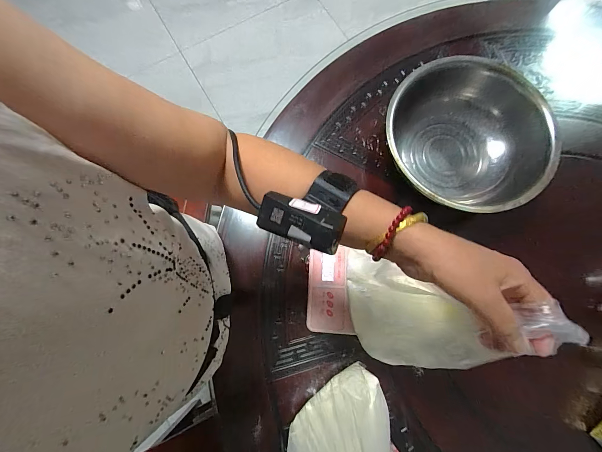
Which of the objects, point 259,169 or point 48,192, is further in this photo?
point 259,169

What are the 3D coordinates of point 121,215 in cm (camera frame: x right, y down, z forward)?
(-12.2, -0.7, 19.8)

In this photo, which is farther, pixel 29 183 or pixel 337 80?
pixel 337 80

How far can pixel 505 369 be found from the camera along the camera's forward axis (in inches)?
23.67

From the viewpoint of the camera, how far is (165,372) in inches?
9.91

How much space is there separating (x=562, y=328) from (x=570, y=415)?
0.477 meters

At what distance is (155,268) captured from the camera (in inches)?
8.65

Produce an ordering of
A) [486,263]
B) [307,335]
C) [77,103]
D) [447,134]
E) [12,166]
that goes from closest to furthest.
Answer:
[12,166] < [77,103] < [486,263] < [307,335] < [447,134]

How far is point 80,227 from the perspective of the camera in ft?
0.536

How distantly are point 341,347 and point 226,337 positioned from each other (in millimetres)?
210

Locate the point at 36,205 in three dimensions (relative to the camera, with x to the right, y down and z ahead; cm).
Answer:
(-12.9, -1.0, 14.1)

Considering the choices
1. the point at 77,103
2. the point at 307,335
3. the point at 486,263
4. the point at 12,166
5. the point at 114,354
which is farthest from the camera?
the point at 307,335

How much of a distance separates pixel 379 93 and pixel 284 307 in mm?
488

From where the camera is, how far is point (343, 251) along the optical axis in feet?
1.674

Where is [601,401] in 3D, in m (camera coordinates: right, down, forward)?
(0.520, 0.303, 0.502)

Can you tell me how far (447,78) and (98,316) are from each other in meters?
0.632

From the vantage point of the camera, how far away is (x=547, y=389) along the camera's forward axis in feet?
1.785

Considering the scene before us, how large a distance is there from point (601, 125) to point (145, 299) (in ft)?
2.929

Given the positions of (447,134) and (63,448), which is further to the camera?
(447,134)

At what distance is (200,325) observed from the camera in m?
0.302

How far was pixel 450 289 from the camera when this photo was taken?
22.3cm

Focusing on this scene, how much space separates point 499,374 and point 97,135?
759 millimetres

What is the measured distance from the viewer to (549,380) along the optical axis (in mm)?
555
